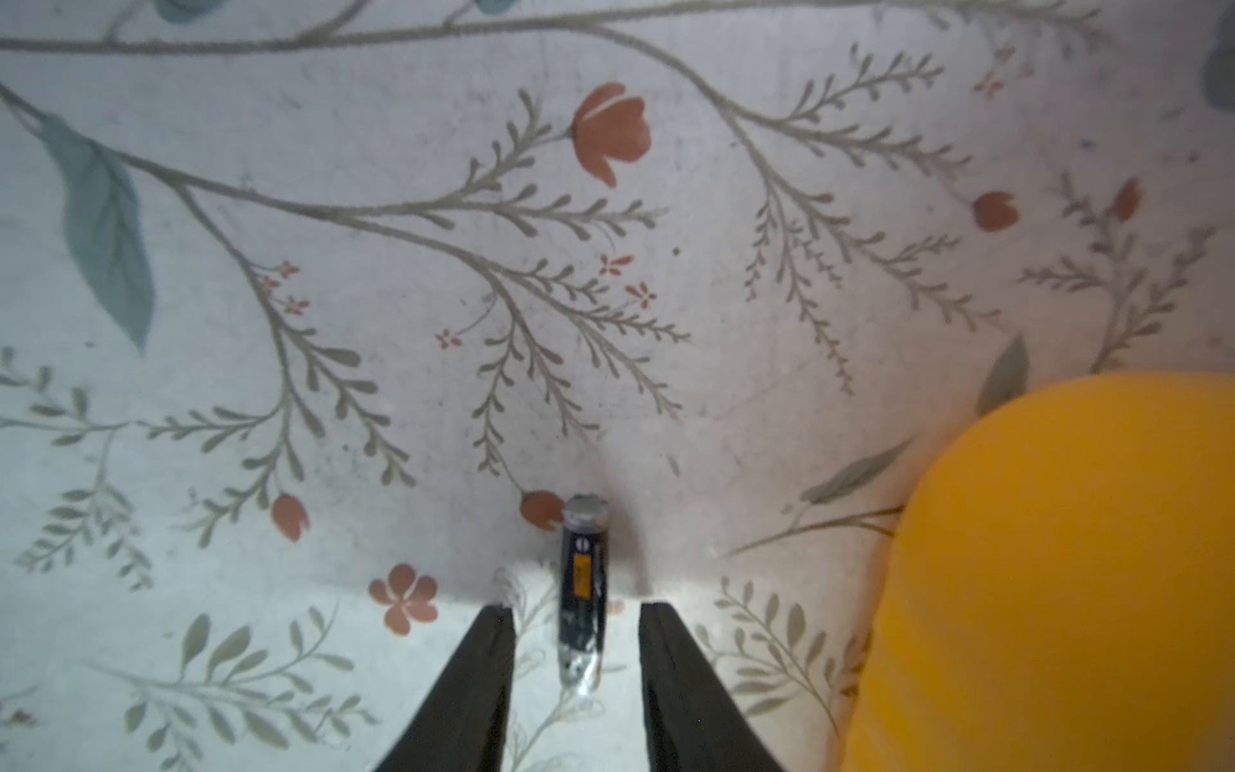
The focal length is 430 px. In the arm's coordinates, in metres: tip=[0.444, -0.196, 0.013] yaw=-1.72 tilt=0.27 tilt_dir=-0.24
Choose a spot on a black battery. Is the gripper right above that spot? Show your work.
Black battery: pixel (583, 569)
Going straight down, the gripper lands at: (588, 621)
Gap right in the image ≈ -0.002 m
Gap up in the image ≈ 0.012 m
Image right, in the arm's axes = (cos(yaw), sin(yaw)) = (cos(-1.72), sin(-1.72)) = (-0.149, -0.989)
Image up, in the arm's axes = (-sin(yaw), cos(yaw)) = (0.989, -0.149)
Move = gap right × image right + gap up × image up = -0.002 × (-0.149, -0.989) + 0.012 × (0.989, -0.149) = (0.012, 0.000) m
New position = tip + move = (0.444, -0.196) + (0.012, 0.000) = (0.456, -0.196) m
Length of the move = √(0.012² + 0.000²) = 0.012 m
Lined up (within 0.02 m)? 0.012 < 0.02, so yes
